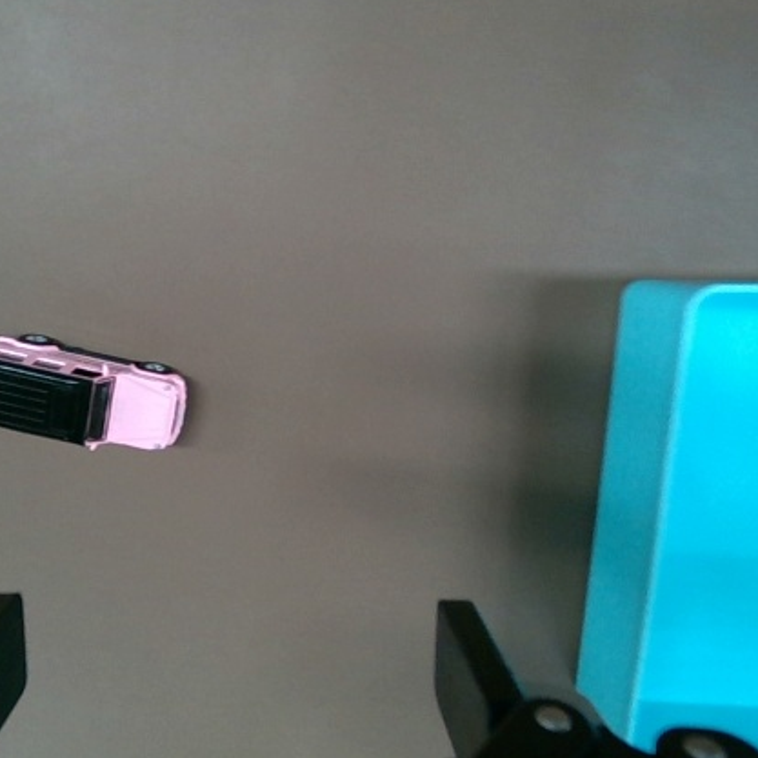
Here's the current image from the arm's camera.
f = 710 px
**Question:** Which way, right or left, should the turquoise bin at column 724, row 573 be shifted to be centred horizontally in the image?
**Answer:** left

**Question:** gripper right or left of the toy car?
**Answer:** right

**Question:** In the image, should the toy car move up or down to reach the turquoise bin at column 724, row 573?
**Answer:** down

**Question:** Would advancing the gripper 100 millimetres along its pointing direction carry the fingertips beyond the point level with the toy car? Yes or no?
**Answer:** no

